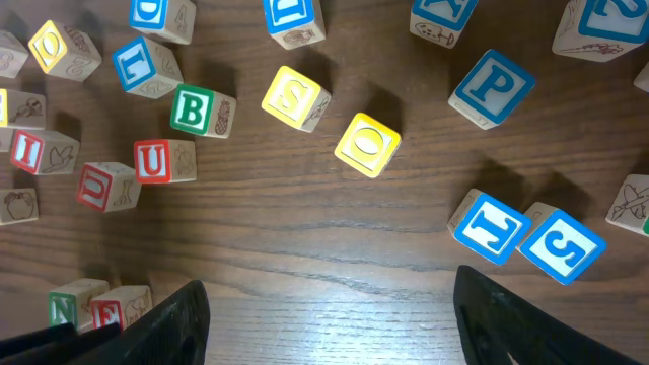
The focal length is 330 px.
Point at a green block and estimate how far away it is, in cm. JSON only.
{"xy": [195, 97], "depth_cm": 21.8}
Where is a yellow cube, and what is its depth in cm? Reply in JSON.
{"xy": [368, 145], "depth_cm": 19.1}
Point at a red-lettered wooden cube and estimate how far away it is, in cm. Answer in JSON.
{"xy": [165, 156], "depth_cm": 22.7}
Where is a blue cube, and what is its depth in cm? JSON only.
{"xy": [562, 246], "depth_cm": 16.9}
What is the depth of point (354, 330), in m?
0.231
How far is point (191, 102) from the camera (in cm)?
21.9
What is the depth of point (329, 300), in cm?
23.5
